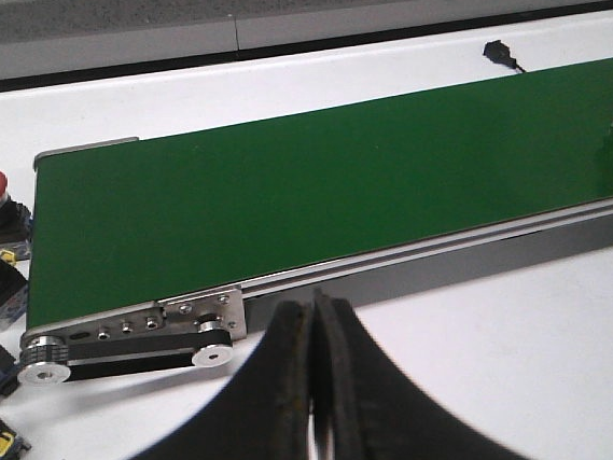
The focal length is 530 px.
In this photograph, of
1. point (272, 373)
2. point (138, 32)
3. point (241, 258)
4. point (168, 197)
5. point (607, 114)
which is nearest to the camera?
point (272, 373)

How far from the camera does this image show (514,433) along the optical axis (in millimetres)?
351

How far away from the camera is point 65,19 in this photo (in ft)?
1.68

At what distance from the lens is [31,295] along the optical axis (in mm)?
331

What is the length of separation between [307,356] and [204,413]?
2.9cm

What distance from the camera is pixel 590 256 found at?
0.44 meters

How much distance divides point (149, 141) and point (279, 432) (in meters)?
0.38

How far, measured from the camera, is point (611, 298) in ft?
1.35

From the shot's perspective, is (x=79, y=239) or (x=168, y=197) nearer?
(x=79, y=239)

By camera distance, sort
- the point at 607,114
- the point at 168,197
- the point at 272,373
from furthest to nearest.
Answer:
the point at 607,114, the point at 168,197, the point at 272,373

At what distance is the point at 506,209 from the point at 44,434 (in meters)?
0.34

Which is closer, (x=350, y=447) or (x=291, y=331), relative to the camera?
(x=350, y=447)

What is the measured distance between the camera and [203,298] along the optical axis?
335 mm

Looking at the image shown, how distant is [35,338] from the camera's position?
12.28 inches

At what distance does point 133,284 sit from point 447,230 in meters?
0.21

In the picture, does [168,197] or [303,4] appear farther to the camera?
[303,4]

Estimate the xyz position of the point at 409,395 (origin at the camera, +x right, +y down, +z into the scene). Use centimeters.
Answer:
(1.5, 2.5, 7.9)

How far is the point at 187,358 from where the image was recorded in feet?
1.12

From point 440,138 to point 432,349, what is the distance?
0.537ft

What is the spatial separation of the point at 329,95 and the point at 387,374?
1.642ft

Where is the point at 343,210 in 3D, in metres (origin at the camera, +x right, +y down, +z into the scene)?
(0.026, -0.014, 0.375)

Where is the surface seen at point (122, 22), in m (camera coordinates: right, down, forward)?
(-0.184, -0.208, 0.527)

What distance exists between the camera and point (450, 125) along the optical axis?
42.9cm
